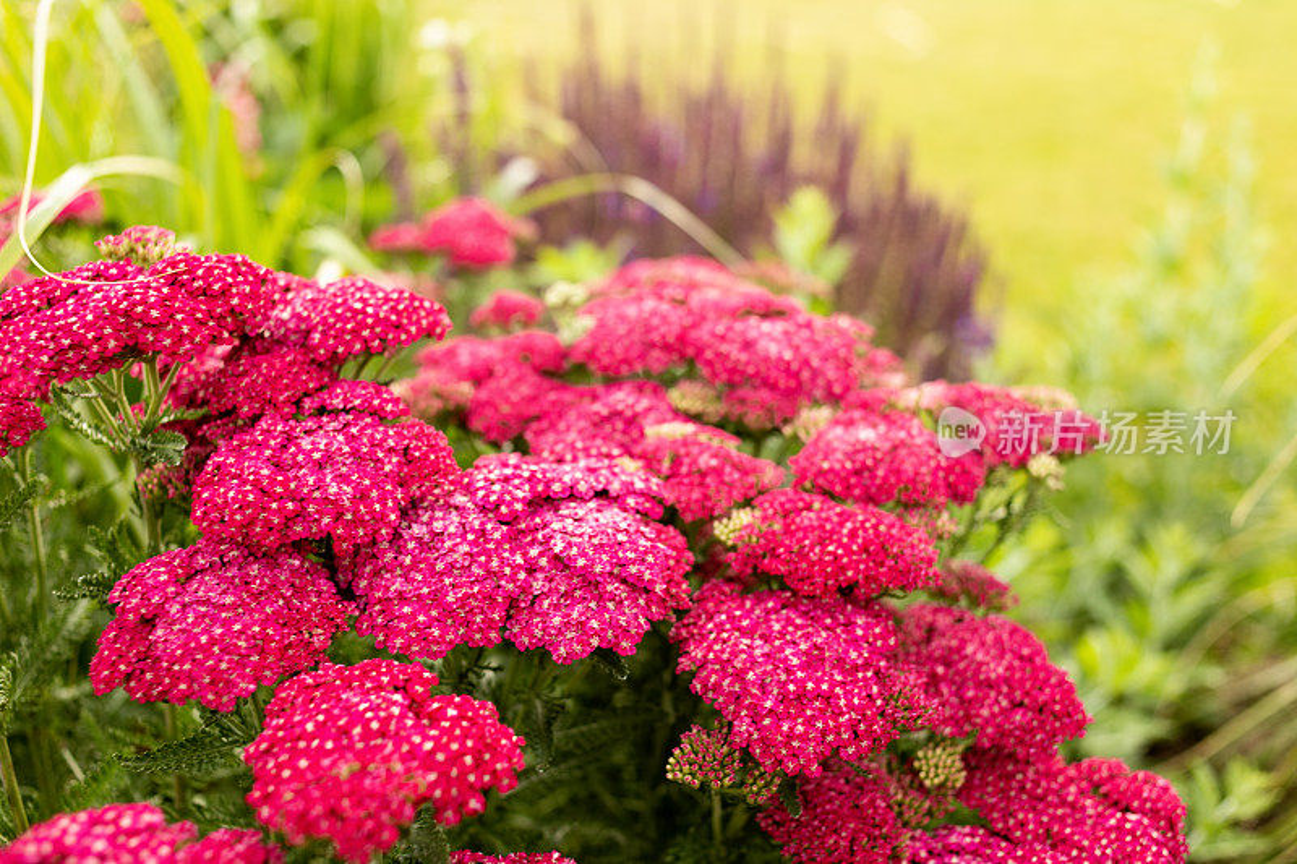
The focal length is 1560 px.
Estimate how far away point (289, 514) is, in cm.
38.4
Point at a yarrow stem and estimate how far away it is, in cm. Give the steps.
Pixel: (36, 538)
Opposite edges: (26, 448), (44, 618)
Size in pixels = sqrt((44 - 26)^2 + (618 - 448)^2) = 171 px
Physical size ≈ 4.9 cm
Distance = focal length * physical size / size in pixels = 1560 * 4.9 / 171 = 44.7 cm
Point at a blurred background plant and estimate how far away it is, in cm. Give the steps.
Pixel: (769, 190)
Opposite edges: (532, 76), (989, 333)
Size in pixels = sqrt((989 - 532)^2 + (333 - 76)^2) = 524 px
Physical size ≈ 28.9 cm
Distance = focal length * physical size / size in pixels = 1560 * 28.9 / 524 = 86.0 cm
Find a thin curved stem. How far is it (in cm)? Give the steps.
Pixel: (637, 195)
Opposite edges: (521, 196), (741, 255)
Size in pixels = sqrt((741 - 521)^2 + (255 - 196)^2) = 228 px
Physical size ≈ 11.1 cm
Distance = focal length * physical size / size in pixels = 1560 * 11.1 / 228 = 75.9 cm
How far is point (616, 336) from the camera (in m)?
0.484
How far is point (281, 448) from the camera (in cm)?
40.0
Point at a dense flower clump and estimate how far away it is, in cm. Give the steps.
Pixel: (526, 564)
Opposite edges: (351, 587), (684, 545)
Size in pixels = sqrt((684 - 351)^2 + (587 - 545)^2) = 336 px
Physical size ≈ 8.6 cm
Distance = focal length * physical size / size in pixels = 1560 * 8.6 / 336 = 39.9 cm
